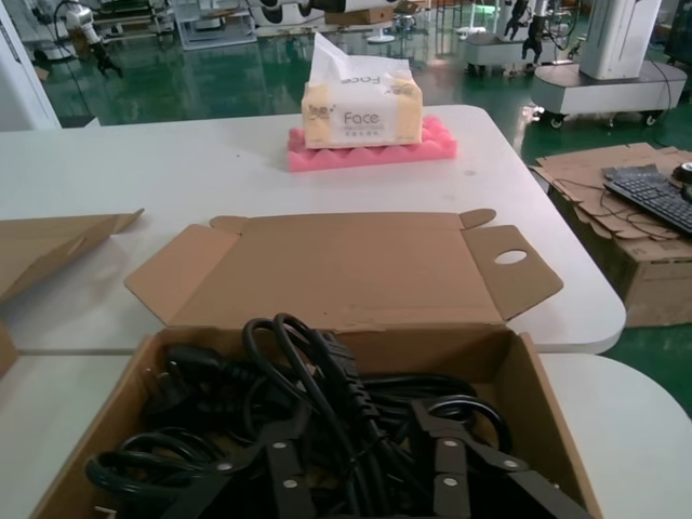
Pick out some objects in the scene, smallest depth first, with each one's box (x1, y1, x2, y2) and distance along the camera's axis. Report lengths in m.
1. brown cardboard box: [31, 327, 602, 519], 0.268 m
2. open cardboard box: [34, 210, 600, 519], 0.314 m
3. flattened cardboard sheet: [0, 322, 17, 377], 0.333 m
4. flattened cardboard sheet: [125, 210, 562, 331], 0.349 m
5. brown cardboard box: [0, 210, 144, 375], 0.460 m
6. tissue pack: [302, 34, 423, 149], 0.529 m
7. pink foam pad: [288, 116, 457, 172], 0.568 m
8. brown cardboard box: [535, 144, 692, 327], 1.000 m
9. black keyboard: [604, 175, 692, 236], 1.138 m
10. flattened cardboard sheet: [534, 143, 692, 261], 1.285 m
11. brown cardboard box: [324, 6, 395, 26], 1.616 m

